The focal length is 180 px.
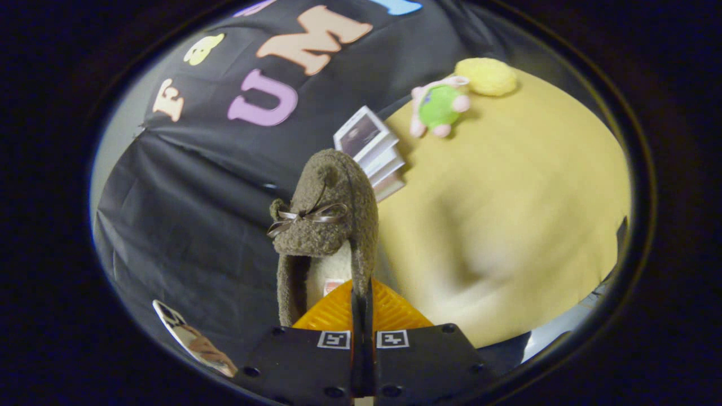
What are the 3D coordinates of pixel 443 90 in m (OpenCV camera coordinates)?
(0.180, -0.319, 0.314)

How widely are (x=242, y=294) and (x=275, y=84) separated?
1.092 meters

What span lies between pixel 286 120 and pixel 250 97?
0.837ft

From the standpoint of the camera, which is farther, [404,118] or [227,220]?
[227,220]

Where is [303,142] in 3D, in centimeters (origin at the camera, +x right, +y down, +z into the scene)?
(-32.6, -40.6, 86.8)

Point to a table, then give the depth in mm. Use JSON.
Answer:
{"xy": [507, 225], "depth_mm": 252}

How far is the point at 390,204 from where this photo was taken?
0.472 m

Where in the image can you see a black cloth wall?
(186, 215)

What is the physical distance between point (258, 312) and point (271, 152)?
93.6 cm

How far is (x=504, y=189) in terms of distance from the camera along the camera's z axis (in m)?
0.277

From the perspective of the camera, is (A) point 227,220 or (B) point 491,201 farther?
(A) point 227,220

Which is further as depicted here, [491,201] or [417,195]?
[417,195]

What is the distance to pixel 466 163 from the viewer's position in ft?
1.170

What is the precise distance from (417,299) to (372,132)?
1.535ft

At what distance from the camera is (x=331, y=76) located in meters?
0.580

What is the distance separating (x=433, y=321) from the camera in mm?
272

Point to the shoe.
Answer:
(324, 225)

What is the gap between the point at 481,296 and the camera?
23.3 cm

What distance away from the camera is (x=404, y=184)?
453 millimetres

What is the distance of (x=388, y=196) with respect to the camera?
19.08 inches
